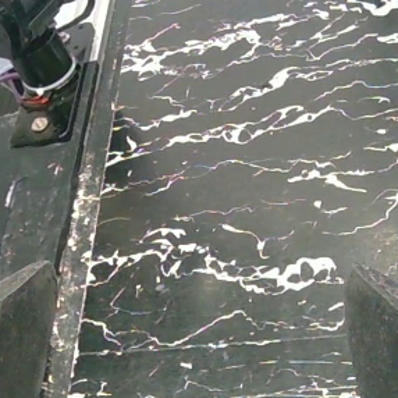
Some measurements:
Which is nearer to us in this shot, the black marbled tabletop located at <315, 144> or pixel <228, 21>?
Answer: black marbled tabletop located at <315, 144>
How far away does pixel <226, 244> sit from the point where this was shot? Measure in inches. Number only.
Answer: 17.4
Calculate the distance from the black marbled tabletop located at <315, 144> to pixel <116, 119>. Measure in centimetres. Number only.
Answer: 21.3
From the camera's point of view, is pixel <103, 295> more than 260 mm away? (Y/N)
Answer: Y.
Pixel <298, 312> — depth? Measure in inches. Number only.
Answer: 15.4
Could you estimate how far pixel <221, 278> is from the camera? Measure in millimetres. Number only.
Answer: 423
